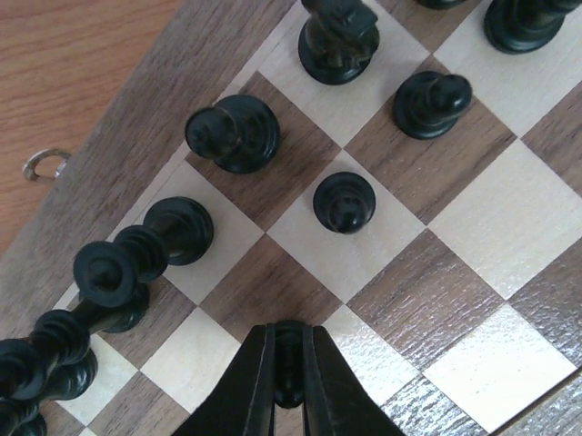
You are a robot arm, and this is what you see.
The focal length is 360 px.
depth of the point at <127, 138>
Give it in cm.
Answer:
9.7 cm
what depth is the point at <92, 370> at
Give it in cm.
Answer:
10.9 cm
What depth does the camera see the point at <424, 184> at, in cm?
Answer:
9.1 cm
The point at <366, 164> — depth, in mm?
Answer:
92 mm
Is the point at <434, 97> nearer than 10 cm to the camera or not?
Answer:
yes
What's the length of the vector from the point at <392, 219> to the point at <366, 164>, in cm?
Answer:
1.6 cm
